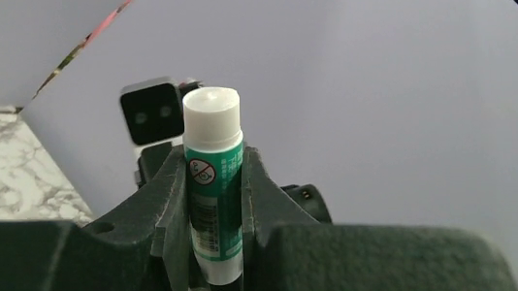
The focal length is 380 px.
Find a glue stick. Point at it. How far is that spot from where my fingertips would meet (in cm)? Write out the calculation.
Where the fingertips would meet: at (218, 155), depth ~ 14.9 cm
Glue stick: at (211, 136), depth ~ 11.5 cm
Ahead = object depth - fingertip depth = 11.5 - 14.9 = -3.4 cm
Right of the fingertips ~ -0.1 cm
Down from the fingertips ~ -1.0 cm
Straight-line distance = sqrt(ahead**2 + right**2 + down**2) = sqrt((-3.4)**2 + (-0.1)**2 + (-1.0)**2) = 3.5 cm
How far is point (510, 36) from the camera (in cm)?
72.9
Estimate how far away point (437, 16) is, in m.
0.758
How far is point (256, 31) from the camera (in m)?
0.833
